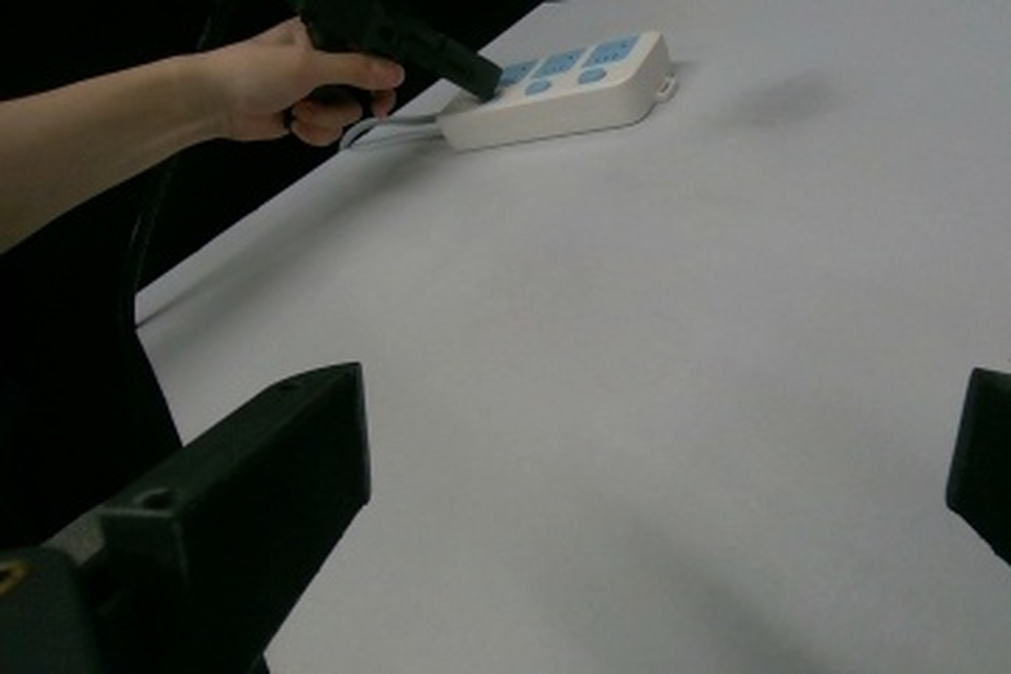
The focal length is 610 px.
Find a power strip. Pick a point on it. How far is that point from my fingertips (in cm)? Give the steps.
Where the fingertips would meet: pixel (642, 372), depth ≈ 11.2 cm
Power strip: pixel (588, 88), depth ≈ 36.5 cm
Ahead = object depth − fingertip depth = 36.5 − 11.2 = 25.3 cm
Right of the fingertips ≈ -1.2 cm
Down from the fingertips ≈ -15.5 cm
Distance = √(ahead² + right² + down²) = √(25.3² + (-1.2)² + (-15.5)²) = 29.7 cm
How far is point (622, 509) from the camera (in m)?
0.195
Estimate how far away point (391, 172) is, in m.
0.471
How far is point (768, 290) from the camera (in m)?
0.233
